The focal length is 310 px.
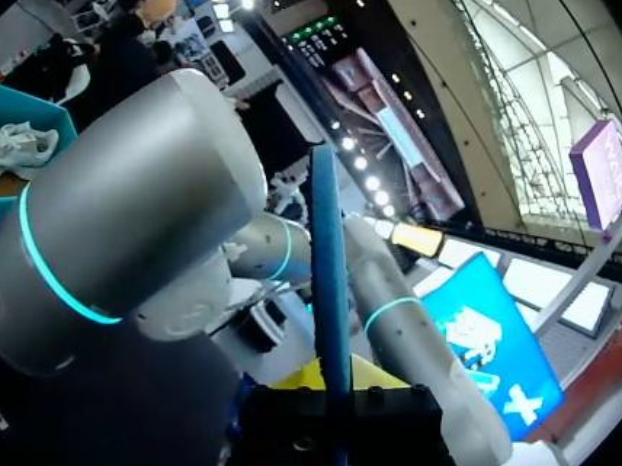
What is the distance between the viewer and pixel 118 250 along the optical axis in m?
0.12

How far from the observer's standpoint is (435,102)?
5.55 m

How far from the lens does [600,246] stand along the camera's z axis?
1441 mm

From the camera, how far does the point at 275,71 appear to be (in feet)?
20.70

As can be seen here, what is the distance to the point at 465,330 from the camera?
1.21 meters

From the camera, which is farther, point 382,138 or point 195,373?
point 382,138

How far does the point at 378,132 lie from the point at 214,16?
475.1 centimetres

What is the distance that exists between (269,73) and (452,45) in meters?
4.00

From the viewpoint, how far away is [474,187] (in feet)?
18.70

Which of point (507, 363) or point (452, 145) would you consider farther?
point (452, 145)

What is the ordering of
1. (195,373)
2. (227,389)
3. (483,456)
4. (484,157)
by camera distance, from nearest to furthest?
(483,456) → (195,373) → (227,389) → (484,157)

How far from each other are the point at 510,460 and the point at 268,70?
24.151 feet

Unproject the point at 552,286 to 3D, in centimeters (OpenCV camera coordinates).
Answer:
(259.7, 58.3, 253.8)

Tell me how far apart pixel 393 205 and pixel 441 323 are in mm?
5573

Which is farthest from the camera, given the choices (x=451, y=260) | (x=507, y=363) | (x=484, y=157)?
(x=484, y=157)

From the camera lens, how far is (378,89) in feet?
20.60

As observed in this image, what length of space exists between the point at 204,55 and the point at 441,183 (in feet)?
18.07

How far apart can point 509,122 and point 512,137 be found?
30.7 cm

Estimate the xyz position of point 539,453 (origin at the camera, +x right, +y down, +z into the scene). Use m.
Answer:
(0.373, 0.378, 0.306)

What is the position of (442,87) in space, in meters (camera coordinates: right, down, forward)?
(2.526, -2.908, 5.198)

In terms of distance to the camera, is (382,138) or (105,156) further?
(382,138)

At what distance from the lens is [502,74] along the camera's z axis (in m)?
4.52

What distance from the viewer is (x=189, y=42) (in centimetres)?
523.0
